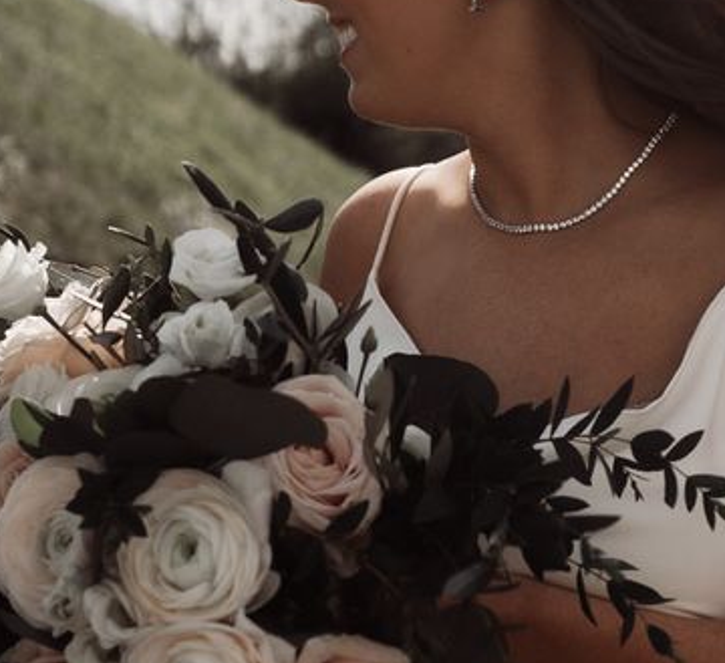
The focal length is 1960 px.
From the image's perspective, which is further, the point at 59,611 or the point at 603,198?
the point at 603,198

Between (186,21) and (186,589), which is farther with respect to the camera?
(186,21)

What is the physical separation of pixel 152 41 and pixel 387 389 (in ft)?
65.6

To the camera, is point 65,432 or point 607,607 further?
point 607,607

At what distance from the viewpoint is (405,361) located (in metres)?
1.74

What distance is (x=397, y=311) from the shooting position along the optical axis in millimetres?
2476

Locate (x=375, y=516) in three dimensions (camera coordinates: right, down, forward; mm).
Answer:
(11, 156, 1650)

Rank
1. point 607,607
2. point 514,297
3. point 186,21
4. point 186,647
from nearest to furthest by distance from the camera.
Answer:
point 186,647 < point 607,607 < point 514,297 < point 186,21

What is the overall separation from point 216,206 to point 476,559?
0.39m

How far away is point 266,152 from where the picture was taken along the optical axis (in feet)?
61.6

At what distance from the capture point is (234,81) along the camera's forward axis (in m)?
29.0

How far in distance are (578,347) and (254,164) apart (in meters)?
15.9

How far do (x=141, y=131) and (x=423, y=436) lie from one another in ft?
47.7

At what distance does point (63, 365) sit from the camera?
1.82 meters

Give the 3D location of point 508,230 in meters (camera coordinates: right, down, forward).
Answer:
(0.18, -0.12, 2.44)

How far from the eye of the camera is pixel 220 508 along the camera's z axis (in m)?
1.58

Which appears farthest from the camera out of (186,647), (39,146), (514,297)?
(39,146)

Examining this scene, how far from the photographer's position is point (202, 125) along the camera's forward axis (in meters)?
18.3

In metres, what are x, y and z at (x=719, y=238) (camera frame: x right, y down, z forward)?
(0.40, -0.10, 2.20)

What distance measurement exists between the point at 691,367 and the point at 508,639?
40cm

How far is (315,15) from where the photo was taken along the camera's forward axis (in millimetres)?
27757

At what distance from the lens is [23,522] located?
64.5 inches

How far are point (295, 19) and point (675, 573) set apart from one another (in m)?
27.5
